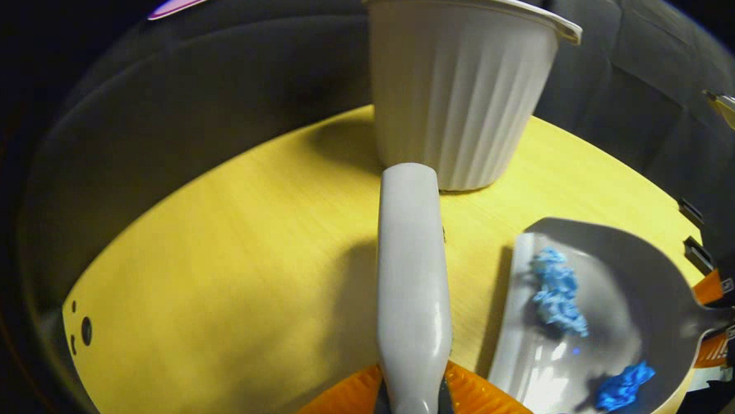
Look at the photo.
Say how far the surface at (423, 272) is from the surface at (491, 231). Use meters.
0.154
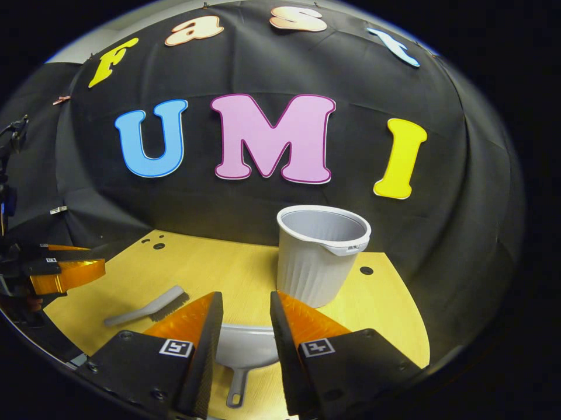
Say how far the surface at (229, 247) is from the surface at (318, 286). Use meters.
0.417
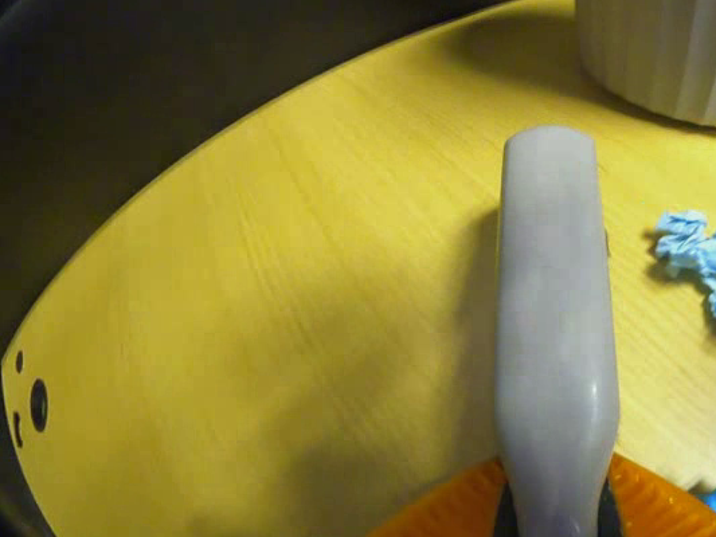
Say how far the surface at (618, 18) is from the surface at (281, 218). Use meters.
0.219
